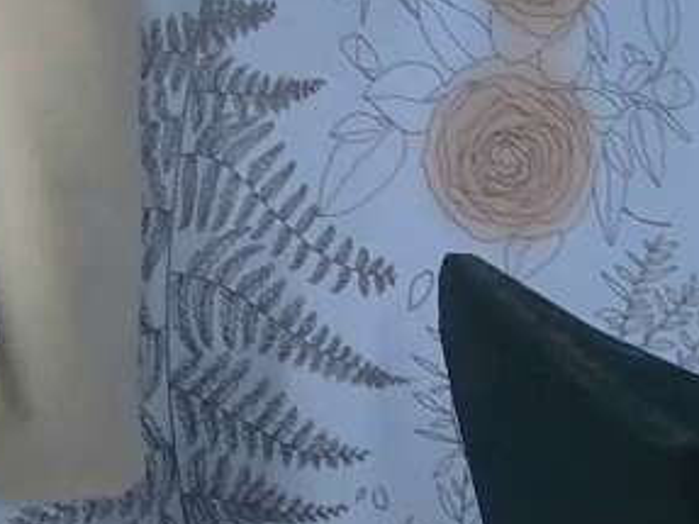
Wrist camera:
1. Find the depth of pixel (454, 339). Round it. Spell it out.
Fifteen centimetres.
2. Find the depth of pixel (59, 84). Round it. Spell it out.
Fourteen centimetres.
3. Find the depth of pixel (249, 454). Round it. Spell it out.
Twenty-one centimetres.
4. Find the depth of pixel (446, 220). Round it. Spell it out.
Twenty-one centimetres.
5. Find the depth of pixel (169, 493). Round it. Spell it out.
Twenty-one centimetres.
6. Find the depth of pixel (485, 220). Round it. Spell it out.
Twenty-two centimetres.
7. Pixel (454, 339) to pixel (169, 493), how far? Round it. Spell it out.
Nine centimetres.
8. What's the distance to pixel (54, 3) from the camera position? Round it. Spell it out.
Fourteen centimetres.
